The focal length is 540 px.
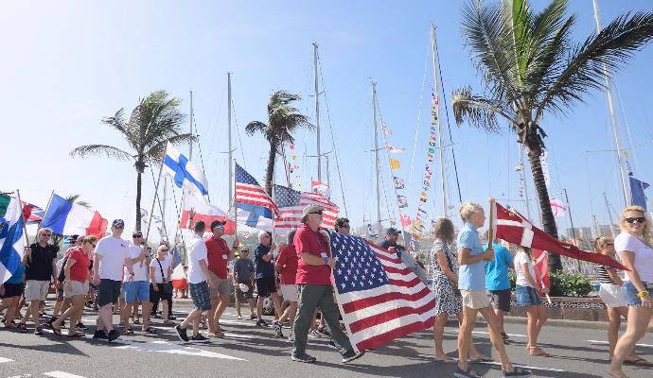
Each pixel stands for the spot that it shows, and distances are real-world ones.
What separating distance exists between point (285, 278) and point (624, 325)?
632 cm

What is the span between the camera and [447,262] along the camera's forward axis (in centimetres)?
661

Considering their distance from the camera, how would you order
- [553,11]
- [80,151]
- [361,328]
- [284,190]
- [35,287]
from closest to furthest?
1. [361,328]
2. [35,287]
3. [553,11]
4. [284,190]
5. [80,151]

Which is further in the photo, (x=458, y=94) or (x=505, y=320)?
(x=458, y=94)

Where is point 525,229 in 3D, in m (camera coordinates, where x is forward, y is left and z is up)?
(6.65, -2.46, -0.50)

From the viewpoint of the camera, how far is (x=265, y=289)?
1137 centimetres

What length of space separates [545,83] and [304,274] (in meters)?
9.80

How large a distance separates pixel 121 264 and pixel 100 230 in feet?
22.6

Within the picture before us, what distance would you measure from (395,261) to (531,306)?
6.38ft

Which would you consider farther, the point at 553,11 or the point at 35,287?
the point at 553,11

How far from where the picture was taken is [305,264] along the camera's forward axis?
6.75 m

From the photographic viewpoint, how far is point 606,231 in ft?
219

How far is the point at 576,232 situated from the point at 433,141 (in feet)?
175

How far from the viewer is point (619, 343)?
5250 millimetres

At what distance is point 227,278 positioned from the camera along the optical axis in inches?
382

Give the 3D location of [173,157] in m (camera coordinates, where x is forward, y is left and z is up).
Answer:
(14.52, 4.12, 0.86)

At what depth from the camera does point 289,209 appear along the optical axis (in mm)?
16844

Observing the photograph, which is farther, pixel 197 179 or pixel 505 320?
pixel 197 179

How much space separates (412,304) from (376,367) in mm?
1348

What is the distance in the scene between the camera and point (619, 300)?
636cm

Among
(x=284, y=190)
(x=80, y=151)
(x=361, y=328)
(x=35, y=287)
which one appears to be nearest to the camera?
(x=361, y=328)

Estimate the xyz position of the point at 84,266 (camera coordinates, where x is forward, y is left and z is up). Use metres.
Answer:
(9.89, 4.45, -1.42)

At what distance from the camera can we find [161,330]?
10.5m
